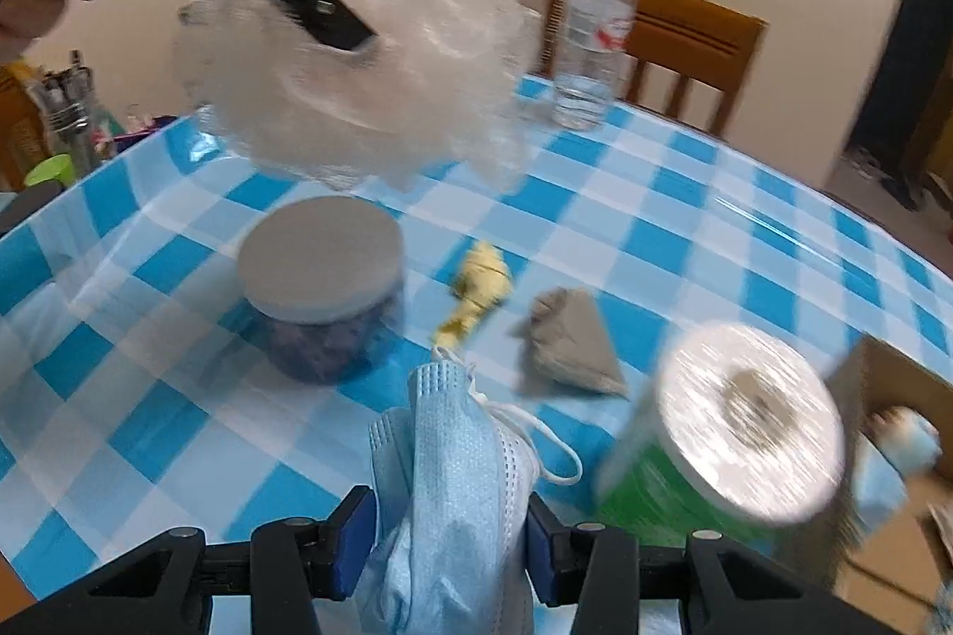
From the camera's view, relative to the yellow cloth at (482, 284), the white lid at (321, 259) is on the left.
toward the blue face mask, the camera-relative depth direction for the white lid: closer
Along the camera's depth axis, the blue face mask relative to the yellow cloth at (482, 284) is closer.
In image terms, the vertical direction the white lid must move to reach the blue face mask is down.
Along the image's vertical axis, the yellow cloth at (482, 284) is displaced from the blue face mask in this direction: up.
